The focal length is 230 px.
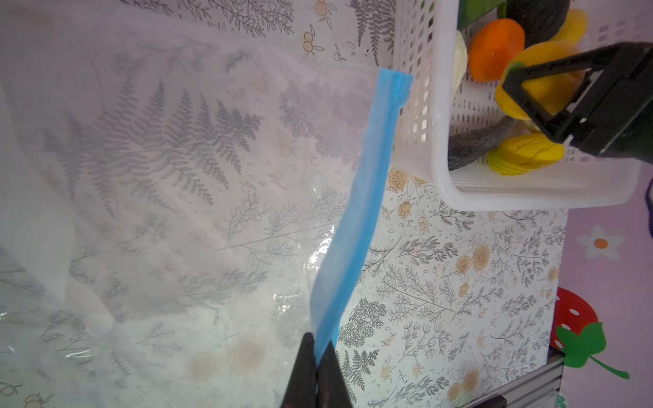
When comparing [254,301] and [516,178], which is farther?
[516,178]

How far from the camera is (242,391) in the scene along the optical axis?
242mm

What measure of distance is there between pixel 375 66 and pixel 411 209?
16.4 cm

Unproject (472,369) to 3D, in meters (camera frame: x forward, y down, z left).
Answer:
(0.387, 0.246, -0.265)

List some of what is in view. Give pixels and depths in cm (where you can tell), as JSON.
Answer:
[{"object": "zipper", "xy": [367, 197]}, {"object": "white mesh basket", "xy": [441, 169]}, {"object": "zip-top bag", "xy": [159, 177], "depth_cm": 19.2}]

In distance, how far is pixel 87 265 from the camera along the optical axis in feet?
0.596

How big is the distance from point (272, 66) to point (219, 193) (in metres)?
0.122

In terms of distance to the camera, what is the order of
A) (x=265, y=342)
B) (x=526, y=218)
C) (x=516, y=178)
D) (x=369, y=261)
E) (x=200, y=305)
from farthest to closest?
(x=526, y=218) > (x=516, y=178) > (x=369, y=261) > (x=265, y=342) > (x=200, y=305)

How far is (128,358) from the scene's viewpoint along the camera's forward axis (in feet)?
0.655

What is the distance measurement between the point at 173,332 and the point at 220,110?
0.637 ft

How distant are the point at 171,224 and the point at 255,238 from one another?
73 millimetres

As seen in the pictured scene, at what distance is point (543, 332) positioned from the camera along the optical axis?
0.458 m

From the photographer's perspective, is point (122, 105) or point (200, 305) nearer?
point (122, 105)

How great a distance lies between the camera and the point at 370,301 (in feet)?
0.951

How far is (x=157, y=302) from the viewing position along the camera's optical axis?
8.00 inches

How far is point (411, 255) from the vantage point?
0.306 metres

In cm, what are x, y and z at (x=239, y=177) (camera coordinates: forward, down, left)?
(21.5, -3.2, 7.3)

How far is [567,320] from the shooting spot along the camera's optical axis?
1.610 feet
